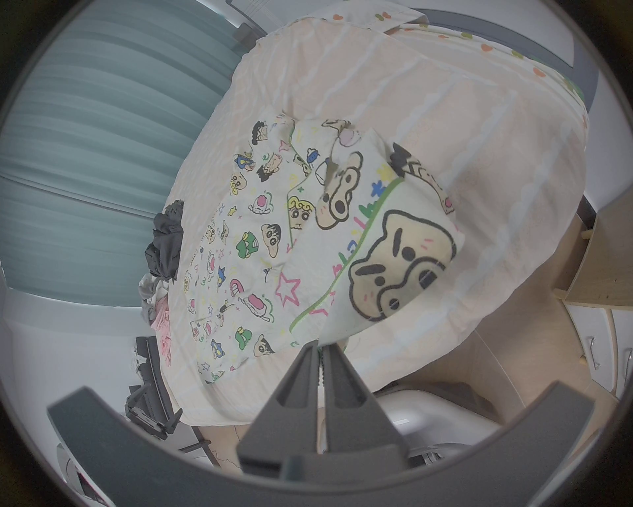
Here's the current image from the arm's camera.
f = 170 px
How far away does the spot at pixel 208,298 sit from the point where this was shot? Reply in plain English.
The range from the camera to the spot at pixel 208,298 is 350 mm.

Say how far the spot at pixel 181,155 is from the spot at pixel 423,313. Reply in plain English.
The spot at pixel 181,155 and the spot at pixel 423,313 are 1784 mm apart.

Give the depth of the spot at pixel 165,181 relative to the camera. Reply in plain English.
The spot at pixel 165,181 appears at a camera distance of 1124 mm.

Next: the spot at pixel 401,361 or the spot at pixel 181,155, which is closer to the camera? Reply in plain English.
The nearer to the camera, of the spot at pixel 401,361 and the spot at pixel 181,155, is the spot at pixel 401,361.

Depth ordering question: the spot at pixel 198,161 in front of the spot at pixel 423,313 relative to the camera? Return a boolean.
False

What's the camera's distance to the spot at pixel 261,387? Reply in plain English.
The range from the camera to the spot at pixel 261,387 is 222 mm.

